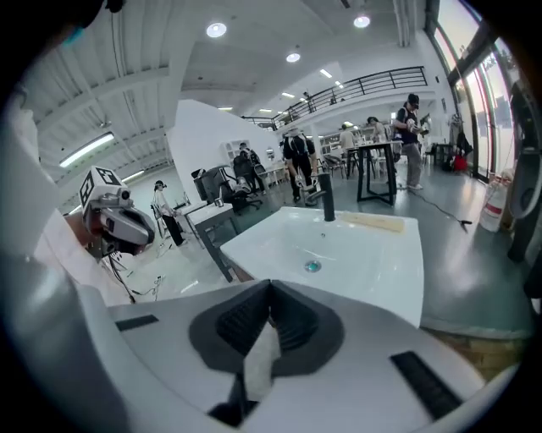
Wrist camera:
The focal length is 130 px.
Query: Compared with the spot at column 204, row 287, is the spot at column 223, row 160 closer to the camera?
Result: No
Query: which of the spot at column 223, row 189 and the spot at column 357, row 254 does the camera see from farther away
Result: The spot at column 223, row 189
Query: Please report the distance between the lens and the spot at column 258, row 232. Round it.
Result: Roughly 2 feet
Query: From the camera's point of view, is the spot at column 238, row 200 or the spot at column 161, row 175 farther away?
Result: The spot at column 161, row 175
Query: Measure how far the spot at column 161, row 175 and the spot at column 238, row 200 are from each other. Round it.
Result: Roughly 12 feet
